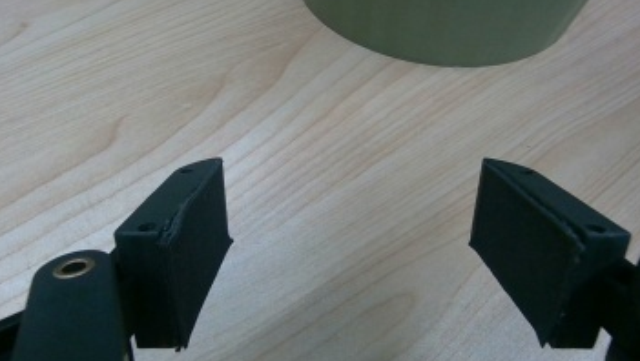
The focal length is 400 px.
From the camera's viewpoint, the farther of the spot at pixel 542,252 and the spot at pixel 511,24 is the spot at pixel 511,24.
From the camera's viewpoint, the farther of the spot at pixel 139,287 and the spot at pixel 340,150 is the spot at pixel 340,150.
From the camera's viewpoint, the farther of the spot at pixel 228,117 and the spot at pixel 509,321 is the spot at pixel 228,117.
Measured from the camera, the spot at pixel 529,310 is 3.2 inches away.
